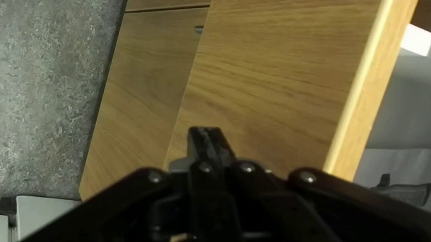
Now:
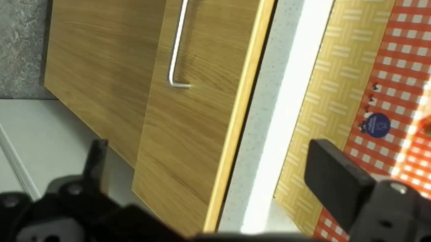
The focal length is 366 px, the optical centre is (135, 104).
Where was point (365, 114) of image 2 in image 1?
out of view
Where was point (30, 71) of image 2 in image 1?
[68, 168]
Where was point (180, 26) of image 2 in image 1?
out of view
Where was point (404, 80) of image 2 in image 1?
out of view
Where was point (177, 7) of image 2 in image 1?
hidden
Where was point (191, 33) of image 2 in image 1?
out of view
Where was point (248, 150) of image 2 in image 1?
out of view
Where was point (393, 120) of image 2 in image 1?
out of view
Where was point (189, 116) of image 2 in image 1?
out of view
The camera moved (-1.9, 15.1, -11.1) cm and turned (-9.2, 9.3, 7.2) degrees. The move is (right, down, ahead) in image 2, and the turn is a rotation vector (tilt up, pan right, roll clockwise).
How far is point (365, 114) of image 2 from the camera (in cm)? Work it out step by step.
Match in image 1: out of view, so can't triangulate
Depth by eye: about 28.3 cm
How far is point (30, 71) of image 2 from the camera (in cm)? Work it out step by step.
Match in image 1: (68, 168)
Lens distortion: small
Without the rotation = (68, 168) rotated by (9.2, -9.3, -7.2) degrees = (11, 122)
Parallax in y = 122 - 71 = 51 px
Pixels from centre = 122 - 104 = 18 px
Depth = (focal length * move down - pixels from centre * move ahead) / parallax = (366 * 15.1 - 18 * (-11.1)) / 51 = (5526.6 - (-199.8)) / 51 = 5726.4 / 51 = 112.3 cm
